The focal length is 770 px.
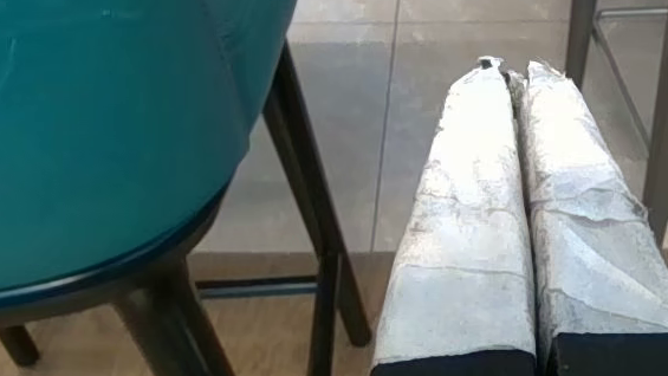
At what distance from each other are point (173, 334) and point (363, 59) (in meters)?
1.083

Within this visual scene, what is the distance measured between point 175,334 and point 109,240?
0.380 ft

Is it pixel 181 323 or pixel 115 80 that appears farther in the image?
pixel 181 323

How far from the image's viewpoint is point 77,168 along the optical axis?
0.976 ft

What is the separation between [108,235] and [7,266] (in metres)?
0.038

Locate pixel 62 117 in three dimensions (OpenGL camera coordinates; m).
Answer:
(-0.092, 0.025, -0.277)

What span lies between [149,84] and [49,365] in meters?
0.831

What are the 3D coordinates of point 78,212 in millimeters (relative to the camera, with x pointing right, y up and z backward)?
(-97, -9, -314)

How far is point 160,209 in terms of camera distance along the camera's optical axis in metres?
0.341

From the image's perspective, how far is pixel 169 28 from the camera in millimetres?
283

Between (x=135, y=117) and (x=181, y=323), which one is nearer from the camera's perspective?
(x=135, y=117)

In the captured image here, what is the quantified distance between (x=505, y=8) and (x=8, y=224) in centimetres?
138.5

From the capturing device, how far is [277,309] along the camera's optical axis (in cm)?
104.5

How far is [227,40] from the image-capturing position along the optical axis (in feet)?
1.193

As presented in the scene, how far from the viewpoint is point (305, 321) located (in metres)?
1.028

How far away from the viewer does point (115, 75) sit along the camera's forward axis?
277 mm

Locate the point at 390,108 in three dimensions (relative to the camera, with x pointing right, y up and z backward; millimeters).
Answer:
(102, 140, -1338)

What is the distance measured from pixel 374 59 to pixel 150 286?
1.100m

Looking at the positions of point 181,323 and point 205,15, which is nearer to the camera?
point 205,15

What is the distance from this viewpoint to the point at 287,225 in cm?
115.6

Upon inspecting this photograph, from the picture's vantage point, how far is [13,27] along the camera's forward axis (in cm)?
24.6
